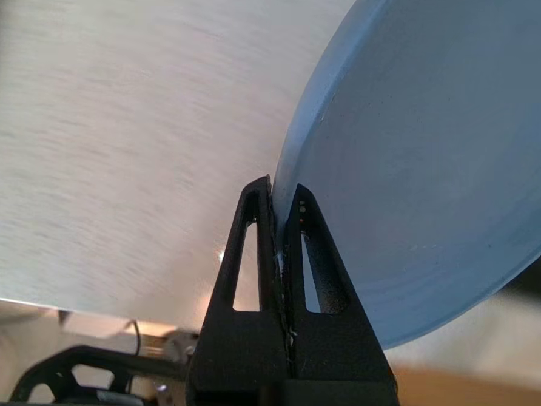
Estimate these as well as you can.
How far do you reckon the spot at pixel column 537, row 335 is from the spot at pixel column 82, row 292? I need it in centimeters. Answer: 51.1 centimetres
Need depth of the spot at pixel column 82, row 292 from the camera. I need it in centimeters. Answer: 26.6 centimetres
In this picture, how far from the camera is the spot at pixel column 537, row 335? I need it in centimeters. Answer: 49.3 centimetres
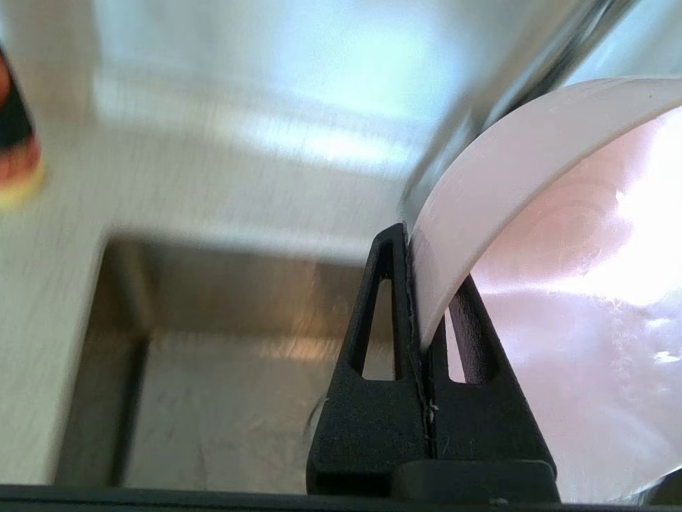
How far do you reckon the spot at pixel column 128, row 90 is from the spot at pixel column 144, row 88? I need it in centimeters. Answer: 1.4 centimetres
Need depth of the spot at pixel column 127, row 85 from the camera. I need it in centimeters. Answer: 41.5 centimetres
In this picture, how far from the camera is the spot at pixel column 128, row 90? I need it in centimeters. Answer: 41.7 centimetres
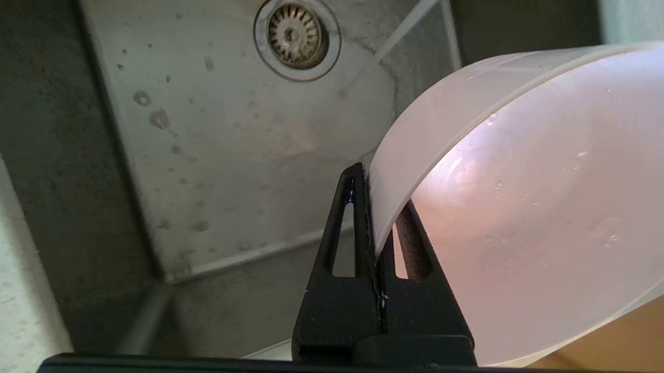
How far do you reckon the spot at pixel column 495, row 154 is from the spot at pixel column 315, row 51? I need it in centimeters. Answer: 36.3 centimetres
Need depth of the spot at pixel column 315, row 51 from the camera. I need it in centimeters. Answer: 46.6 centimetres
In this picture, how far from the camera is the spot at pixel column 124, row 199? I need it in centimeters. Answer: 36.9 centimetres
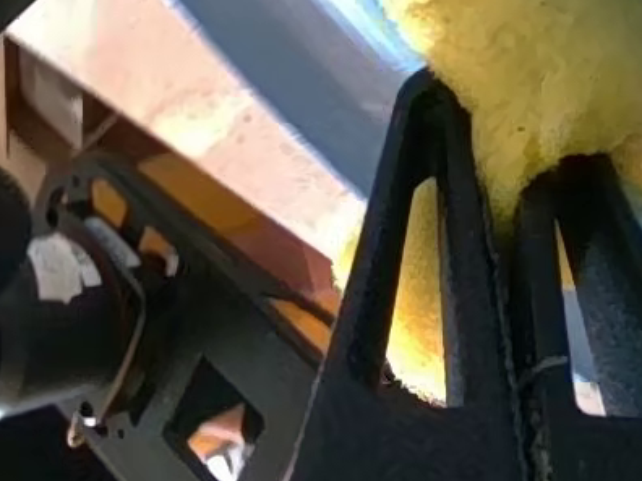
How far do you reckon the spot at pixel column 148, row 449 is from the spot at pixel column 42, row 310? I need it in centimeters. Answer: 10.1 centimetres
Need depth of the spot at pixel column 148, row 449 from the camera. I need it in centimeters. Answer: 57.5 centimetres
In this picture, how far from the camera is the spot at pixel column 180, row 238? I need it in centimeters. Answer: 55.0 centimetres
